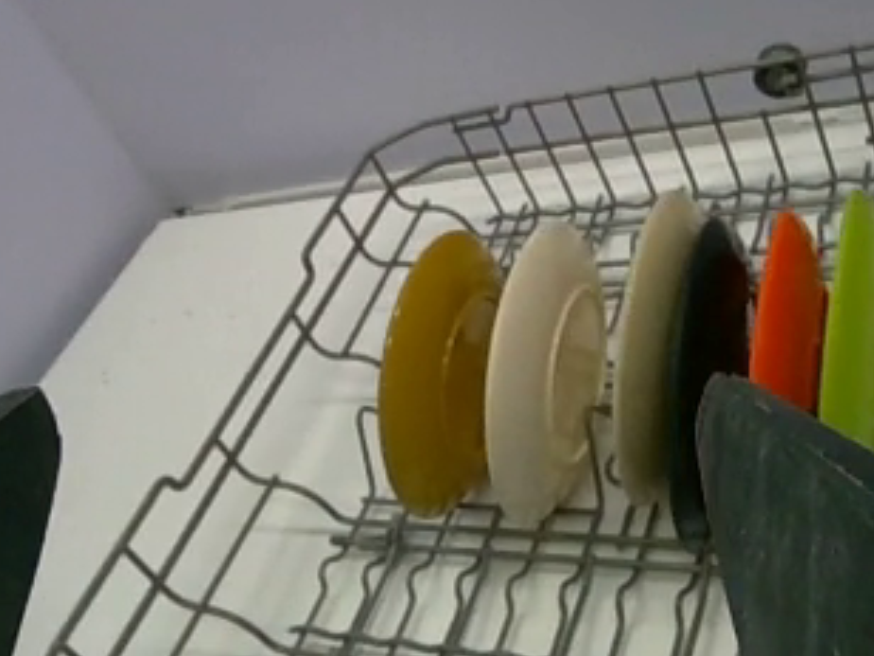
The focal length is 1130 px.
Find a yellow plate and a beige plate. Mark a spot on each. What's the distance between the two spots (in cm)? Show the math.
Yellow plate: pixel (429, 384), depth ≈ 54.2 cm
Beige plate: pixel (543, 379), depth ≈ 50.1 cm
Difference across the image ≈ 5.0 cm
Depth difference = 54.2 − 50.1 = 4.1 cm
Distance = √(difference across the image² + depth difference²) = √(5.0² + 4.1²) = 6.5 cm
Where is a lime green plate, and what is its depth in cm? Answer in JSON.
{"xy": [866, 293], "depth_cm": 41.5}
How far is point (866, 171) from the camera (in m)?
0.660
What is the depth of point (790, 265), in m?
0.432
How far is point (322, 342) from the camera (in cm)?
78.8
